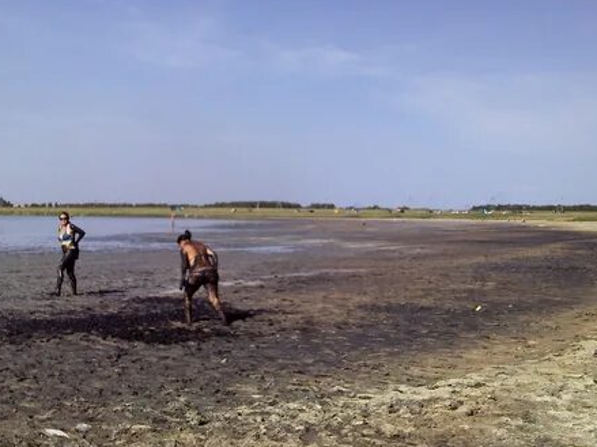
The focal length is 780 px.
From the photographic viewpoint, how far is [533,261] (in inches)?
1555

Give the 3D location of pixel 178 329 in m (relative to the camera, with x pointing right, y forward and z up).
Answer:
(-2.62, 17.21, -2.32)

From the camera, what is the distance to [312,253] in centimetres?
4591

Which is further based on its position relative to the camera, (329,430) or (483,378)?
(483,378)

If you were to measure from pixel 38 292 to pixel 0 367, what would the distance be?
11.7 meters

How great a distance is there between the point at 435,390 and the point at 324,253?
114ft

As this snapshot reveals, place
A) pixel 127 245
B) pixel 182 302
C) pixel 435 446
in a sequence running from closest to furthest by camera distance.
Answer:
pixel 435 446, pixel 182 302, pixel 127 245

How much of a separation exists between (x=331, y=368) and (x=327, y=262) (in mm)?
25491

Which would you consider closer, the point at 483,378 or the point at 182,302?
the point at 483,378

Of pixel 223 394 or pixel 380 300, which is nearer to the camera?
pixel 223 394

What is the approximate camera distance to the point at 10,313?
771 inches

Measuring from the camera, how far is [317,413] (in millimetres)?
10018

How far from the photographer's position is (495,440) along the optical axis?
349 inches

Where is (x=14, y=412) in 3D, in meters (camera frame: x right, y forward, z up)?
(-3.61, 9.99, -2.40)

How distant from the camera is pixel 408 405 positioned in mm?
10488

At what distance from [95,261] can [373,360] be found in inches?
1031

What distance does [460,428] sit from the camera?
30.7 feet

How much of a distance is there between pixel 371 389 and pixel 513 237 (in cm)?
6099

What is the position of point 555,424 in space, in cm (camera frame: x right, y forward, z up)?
(308, 953, -241)

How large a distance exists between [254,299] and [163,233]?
5388cm

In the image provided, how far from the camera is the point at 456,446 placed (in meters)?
8.66

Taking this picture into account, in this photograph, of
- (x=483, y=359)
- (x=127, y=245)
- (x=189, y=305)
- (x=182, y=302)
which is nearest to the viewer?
(x=483, y=359)

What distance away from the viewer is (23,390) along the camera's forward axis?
443 inches
